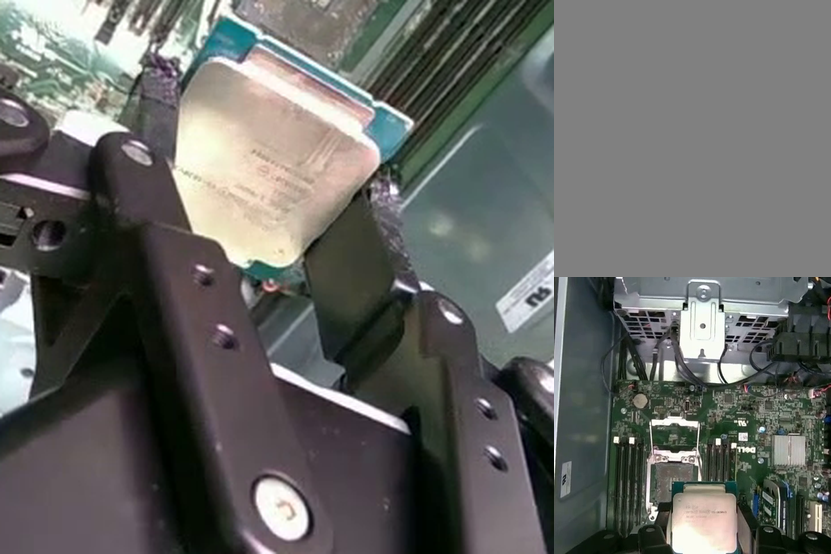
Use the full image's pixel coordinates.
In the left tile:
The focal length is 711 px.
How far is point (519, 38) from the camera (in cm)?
29.8
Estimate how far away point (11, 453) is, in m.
0.06
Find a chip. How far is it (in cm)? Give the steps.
Position in the image: (280, 159)
Edge pixels: (178, 103), (345, 205)
Span in the image = √((345 - 178)² + (205 - 103)²) = 196 px
True span ≈ 4.2 cm
Depth = focal length · true span / span in the image = 711 · 4.2 / 196 = 15.2 cm
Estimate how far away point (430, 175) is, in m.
0.33
